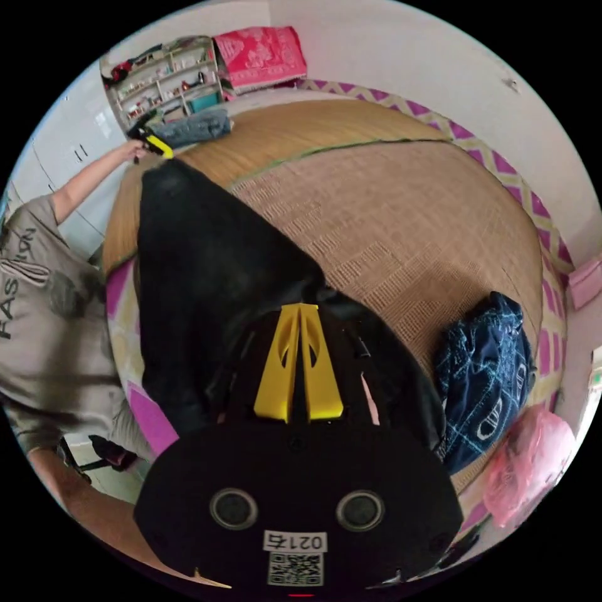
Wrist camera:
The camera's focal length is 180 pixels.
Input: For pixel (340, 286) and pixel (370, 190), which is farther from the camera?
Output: pixel (370, 190)
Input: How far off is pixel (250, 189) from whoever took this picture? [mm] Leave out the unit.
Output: 454
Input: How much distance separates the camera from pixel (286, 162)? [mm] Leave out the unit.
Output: 483
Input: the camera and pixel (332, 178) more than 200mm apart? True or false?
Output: True
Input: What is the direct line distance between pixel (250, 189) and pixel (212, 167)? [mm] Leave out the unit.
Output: 300
